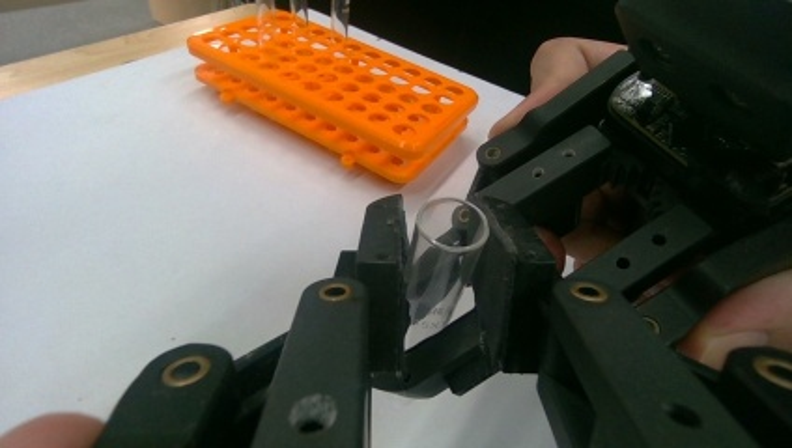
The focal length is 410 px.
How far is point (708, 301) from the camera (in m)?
0.090
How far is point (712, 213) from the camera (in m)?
0.098
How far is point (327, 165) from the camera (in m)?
0.338
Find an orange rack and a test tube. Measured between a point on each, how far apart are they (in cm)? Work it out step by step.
Orange rack: at (380, 109), depth ~ 32.0 cm
Test tube: at (452, 228), depth ~ 9.4 cm
Difference across the image ~ 9.5 cm
Depth difference = 32.0 - 9.4 = 22.6 cm
Distance = sqrt(difference across the image**2 + depth difference**2) = sqrt(9.5**2 + 22.6**2) = 24.5 cm
